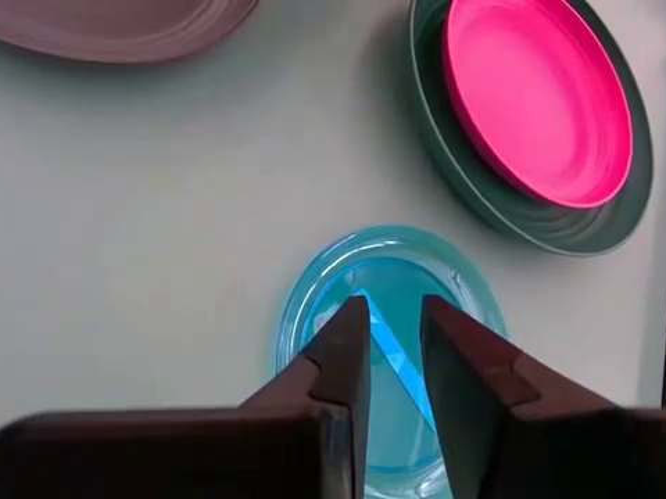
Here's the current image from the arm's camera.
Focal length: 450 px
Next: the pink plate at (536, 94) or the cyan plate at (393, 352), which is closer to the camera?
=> cyan plate
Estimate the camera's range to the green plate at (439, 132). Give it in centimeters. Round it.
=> 28
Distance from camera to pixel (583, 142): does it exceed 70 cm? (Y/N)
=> N.
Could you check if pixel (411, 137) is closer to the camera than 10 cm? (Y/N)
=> N.
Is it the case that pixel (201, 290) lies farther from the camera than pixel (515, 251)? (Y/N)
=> N.
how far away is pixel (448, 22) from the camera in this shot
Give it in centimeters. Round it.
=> 29
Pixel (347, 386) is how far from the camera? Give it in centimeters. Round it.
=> 7
